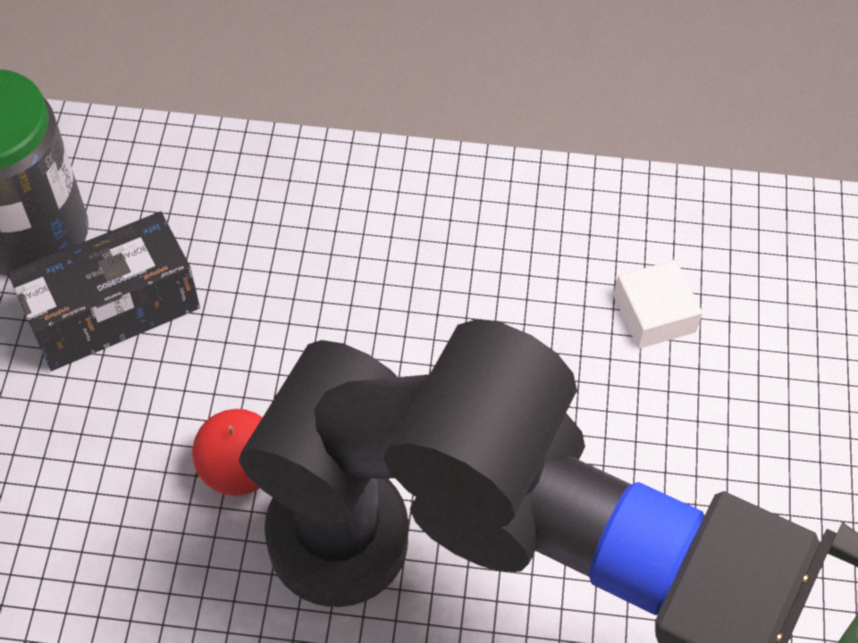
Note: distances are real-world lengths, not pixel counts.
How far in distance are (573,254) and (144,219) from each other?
327mm

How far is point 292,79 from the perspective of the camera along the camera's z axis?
2287mm

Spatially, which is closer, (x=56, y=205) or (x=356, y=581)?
(x=356, y=581)

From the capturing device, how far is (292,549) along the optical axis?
94.9 centimetres

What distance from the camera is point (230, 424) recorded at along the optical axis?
97.3cm

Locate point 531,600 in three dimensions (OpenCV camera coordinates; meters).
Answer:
(0.069, 0.188, 0.969)

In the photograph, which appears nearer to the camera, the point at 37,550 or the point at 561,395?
the point at 561,395

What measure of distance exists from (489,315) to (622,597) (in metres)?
0.348

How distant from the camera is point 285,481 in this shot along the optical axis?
0.825 m

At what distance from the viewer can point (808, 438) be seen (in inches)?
40.76

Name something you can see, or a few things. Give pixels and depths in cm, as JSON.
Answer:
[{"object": "box", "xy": [105, 290], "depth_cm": 102.2}]

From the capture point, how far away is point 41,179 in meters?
1.010

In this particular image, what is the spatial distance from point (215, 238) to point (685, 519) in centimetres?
49.3

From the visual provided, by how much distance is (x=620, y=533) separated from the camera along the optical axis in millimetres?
763

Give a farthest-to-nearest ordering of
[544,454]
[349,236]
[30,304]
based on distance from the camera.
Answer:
1. [349,236]
2. [30,304]
3. [544,454]

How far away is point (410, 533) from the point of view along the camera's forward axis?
3.258 ft

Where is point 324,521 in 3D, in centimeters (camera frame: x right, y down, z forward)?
(-6.4, 12.4, 88.9)

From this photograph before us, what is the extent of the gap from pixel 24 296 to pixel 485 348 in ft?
1.416
